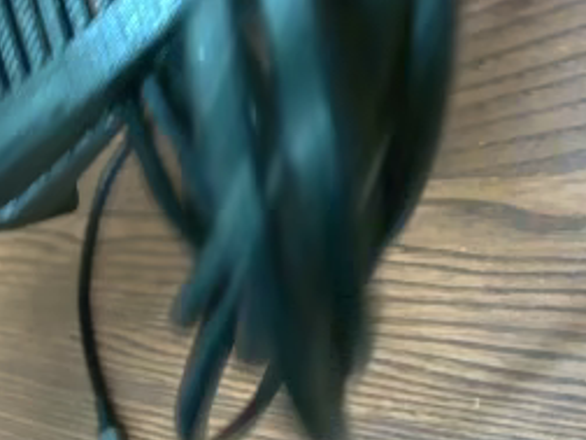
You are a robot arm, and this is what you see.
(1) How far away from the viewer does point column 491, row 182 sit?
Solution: 23 centimeters
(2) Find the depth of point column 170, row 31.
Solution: 12 centimeters
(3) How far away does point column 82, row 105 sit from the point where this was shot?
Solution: 12 centimeters
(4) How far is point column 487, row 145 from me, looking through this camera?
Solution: 23 centimeters
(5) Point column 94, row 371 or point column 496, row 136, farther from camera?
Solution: point column 94, row 371
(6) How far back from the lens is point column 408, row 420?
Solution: 23 centimeters
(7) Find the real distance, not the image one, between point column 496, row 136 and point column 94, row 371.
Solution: 19 centimeters
